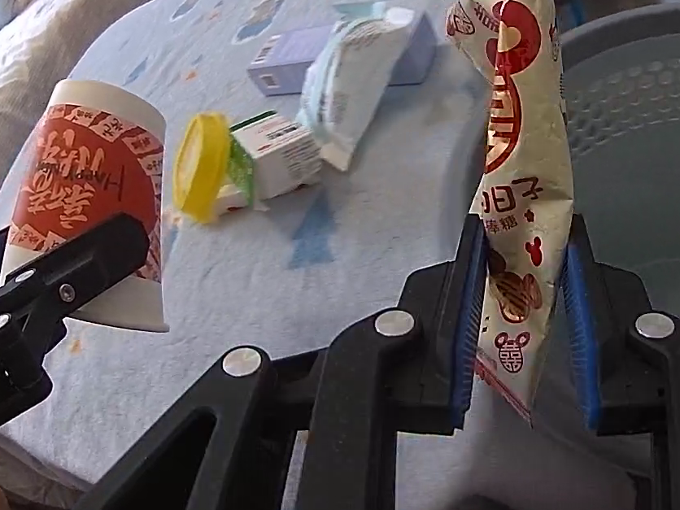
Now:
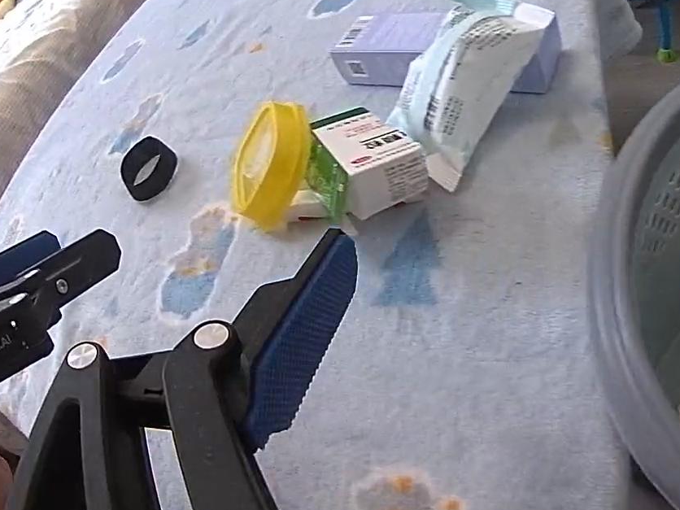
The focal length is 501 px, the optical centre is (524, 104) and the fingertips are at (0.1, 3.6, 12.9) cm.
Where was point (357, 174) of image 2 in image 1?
[260, 158]
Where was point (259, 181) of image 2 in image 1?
[190, 180]
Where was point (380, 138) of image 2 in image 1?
[281, 130]
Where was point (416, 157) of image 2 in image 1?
[307, 141]
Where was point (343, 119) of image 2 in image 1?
[256, 121]
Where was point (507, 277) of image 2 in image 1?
[389, 233]
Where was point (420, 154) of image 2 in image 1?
[311, 139]
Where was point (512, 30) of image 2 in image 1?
[381, 31]
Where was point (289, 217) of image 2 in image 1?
[218, 209]
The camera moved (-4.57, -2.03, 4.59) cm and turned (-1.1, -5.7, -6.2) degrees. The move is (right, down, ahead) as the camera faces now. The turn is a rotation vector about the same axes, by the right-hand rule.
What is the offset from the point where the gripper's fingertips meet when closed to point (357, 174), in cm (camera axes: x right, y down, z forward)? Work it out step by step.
Match in image 1: (260, 158)
Lens distortion: large, but it mostly cancels out here
Corrected for the turn = (260, 158) rotated by (1.1, 5.7, 6.2) degrees = (317, 121)
Shift in y = 121 - 174 = -53 px
Pixels from centre = 121 - 104 = 17 px
Depth = (focal length * move down - pixels from centre * move ahead) / shift = (501 * (-2.03) - 17 * 4.59) / (-53) = (-1017.03 - 78.03) / (-53) = -1095.06 / (-53) = 20.7 cm
Right of the camera: about -7.2 cm
Down from the camera: about 3.0 cm
From the fingertips = (right, down, depth) - fingertips = (-7.2, 3.0, 20.7) - (0.1, 3.6, 12.9) = (-7.3, -0.6, 7.8) cm
Would the fingertips close on that exact spot? no
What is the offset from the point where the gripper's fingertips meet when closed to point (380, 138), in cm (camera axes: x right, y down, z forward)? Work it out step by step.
Match in image 1: (281, 130)
Lens distortion: too large to triangulate
Depth by eye: about 23.8 cm
Right of the camera: about -7.1 cm
Down from the camera: about 1.7 cm
From the fingertips = (right, down, depth) - fingertips = (-7.1, 1.7, 23.8) - (0.1, 3.6, 12.9) = (-7.2, -1.9, 10.9) cm
Would the fingertips close on that exact spot? no
